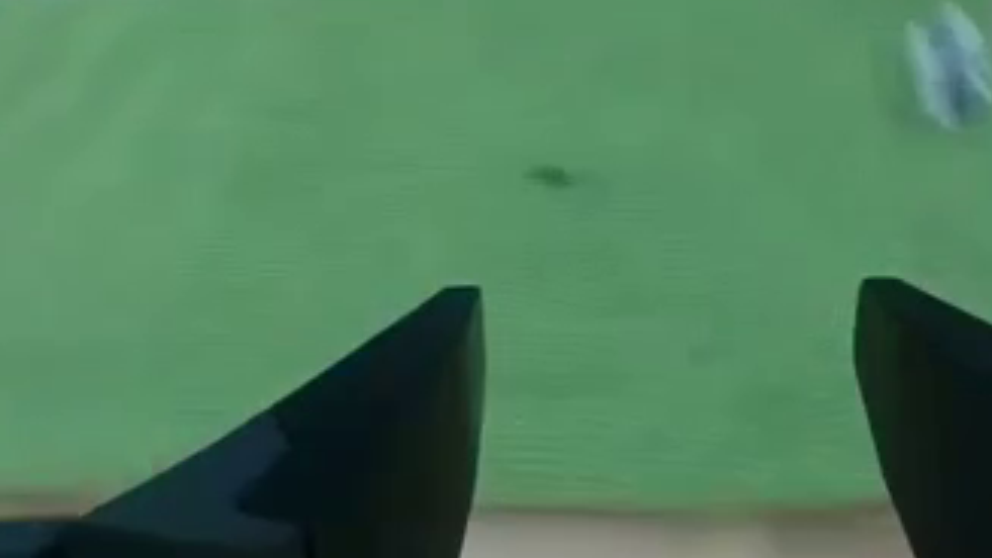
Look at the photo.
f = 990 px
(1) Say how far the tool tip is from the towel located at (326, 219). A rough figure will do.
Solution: 16 centimeters
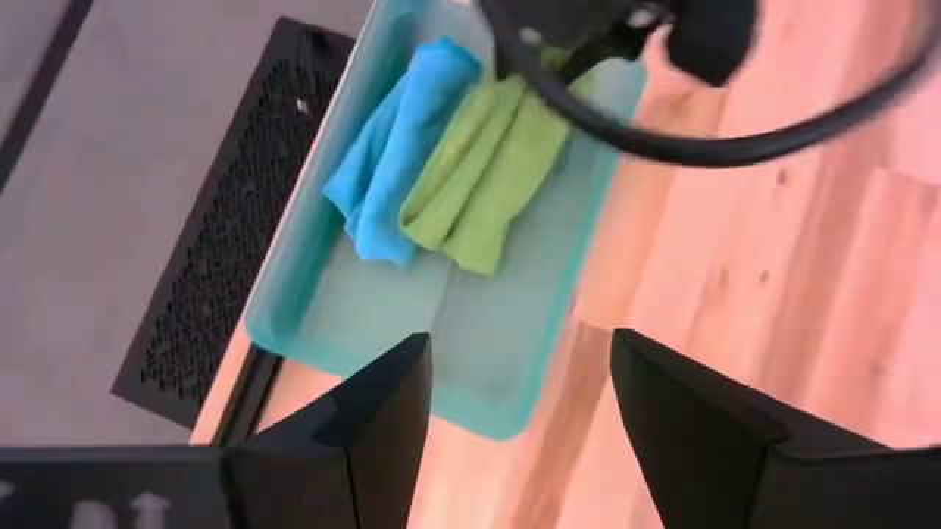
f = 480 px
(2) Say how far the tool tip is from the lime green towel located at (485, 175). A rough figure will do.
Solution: 22 centimeters
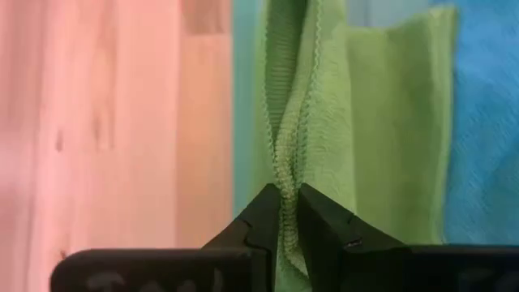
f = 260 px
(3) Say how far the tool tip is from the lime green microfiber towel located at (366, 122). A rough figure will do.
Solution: 7 centimeters
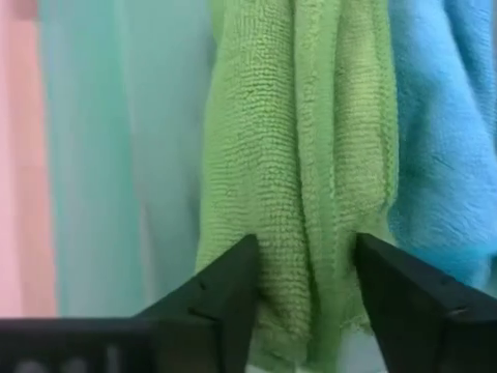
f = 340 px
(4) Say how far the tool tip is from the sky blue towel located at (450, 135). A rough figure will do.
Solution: 6 centimeters
